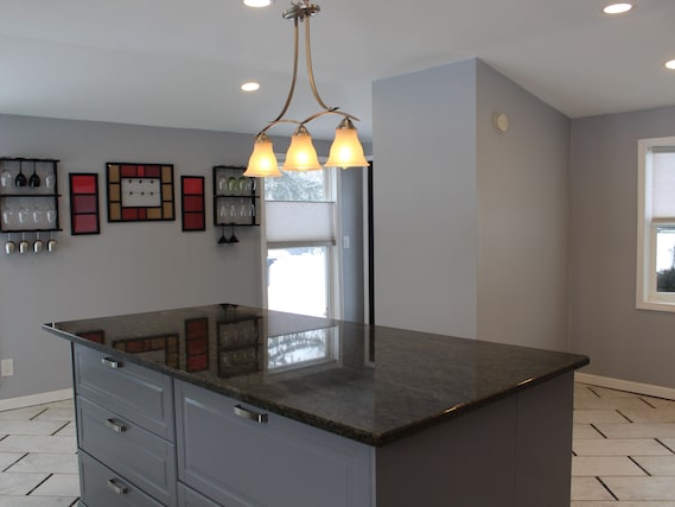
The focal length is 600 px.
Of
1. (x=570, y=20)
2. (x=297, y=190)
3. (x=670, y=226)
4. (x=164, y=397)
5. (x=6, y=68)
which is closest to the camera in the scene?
(x=164, y=397)

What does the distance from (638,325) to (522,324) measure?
1.18 meters

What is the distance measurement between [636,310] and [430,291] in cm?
193

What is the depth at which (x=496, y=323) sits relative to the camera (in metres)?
3.62

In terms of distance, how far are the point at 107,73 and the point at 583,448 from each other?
3.54 meters

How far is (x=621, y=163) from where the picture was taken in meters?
4.54

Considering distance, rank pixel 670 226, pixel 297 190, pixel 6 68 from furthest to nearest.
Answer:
1. pixel 297 190
2. pixel 670 226
3. pixel 6 68

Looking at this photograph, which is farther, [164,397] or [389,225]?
[389,225]

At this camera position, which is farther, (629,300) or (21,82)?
(629,300)

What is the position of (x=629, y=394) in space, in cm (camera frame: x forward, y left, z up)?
(450, -218, -106)

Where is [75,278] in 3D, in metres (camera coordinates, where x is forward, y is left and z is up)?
(4.62, 2.02, -0.19)

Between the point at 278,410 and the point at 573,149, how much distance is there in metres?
4.00

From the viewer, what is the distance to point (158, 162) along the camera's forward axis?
501 cm

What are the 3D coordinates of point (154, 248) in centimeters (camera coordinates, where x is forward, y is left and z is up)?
(501, 153, 4)

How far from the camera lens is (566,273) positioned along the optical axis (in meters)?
4.72

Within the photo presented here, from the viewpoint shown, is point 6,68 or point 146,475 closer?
point 146,475

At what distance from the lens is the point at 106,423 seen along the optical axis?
8.15 ft

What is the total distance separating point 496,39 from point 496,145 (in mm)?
735

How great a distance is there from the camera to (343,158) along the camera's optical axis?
229 cm

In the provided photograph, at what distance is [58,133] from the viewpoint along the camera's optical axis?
451 cm

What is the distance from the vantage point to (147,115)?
4.60 m

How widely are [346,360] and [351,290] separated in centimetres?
437

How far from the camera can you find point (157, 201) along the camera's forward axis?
4.99 metres
